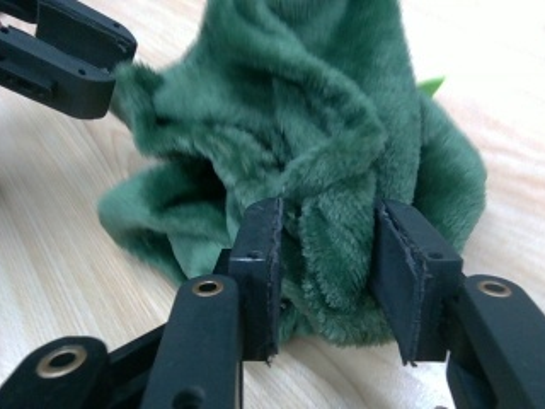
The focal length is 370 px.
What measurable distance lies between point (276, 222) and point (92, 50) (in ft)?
0.45

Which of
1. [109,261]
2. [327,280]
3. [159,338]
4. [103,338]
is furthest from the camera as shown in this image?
[109,261]

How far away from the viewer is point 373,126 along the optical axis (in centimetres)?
9.1

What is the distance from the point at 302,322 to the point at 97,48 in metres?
0.15

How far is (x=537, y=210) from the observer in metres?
0.15

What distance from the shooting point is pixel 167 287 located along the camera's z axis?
0.549ft

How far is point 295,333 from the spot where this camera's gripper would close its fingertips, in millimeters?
50

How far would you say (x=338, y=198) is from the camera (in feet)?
0.30

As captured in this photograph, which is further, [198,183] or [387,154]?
[198,183]

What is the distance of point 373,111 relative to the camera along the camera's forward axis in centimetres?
9.2

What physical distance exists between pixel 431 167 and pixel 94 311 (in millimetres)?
153

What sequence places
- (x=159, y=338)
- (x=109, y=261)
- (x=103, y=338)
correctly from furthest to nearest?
1. (x=109, y=261)
2. (x=103, y=338)
3. (x=159, y=338)

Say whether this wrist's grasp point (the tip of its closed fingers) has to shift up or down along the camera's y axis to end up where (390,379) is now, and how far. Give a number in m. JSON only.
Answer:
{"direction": "down", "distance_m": 0.054}

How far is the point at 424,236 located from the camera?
7.8 cm

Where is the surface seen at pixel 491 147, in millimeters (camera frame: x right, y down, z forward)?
(107, -28, 174)

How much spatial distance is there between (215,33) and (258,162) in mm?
48

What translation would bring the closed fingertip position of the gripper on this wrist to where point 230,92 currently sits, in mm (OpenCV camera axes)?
(-30, -46, 20)

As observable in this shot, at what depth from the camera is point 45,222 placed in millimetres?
207

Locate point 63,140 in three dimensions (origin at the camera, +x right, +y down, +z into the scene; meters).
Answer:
(-0.134, -0.041, 0.247)

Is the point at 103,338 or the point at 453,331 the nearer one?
the point at 453,331

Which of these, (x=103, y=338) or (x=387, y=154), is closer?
(x=387, y=154)

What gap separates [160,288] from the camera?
16.8 cm

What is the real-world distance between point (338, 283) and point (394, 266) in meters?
0.02

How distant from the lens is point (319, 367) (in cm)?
13.3

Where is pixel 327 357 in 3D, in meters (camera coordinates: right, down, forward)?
(0.021, 0.056, 0.135)

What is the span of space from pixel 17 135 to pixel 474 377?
0.974 ft

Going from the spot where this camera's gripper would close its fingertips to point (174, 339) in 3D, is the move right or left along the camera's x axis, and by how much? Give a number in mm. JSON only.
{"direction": "left", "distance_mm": 31}
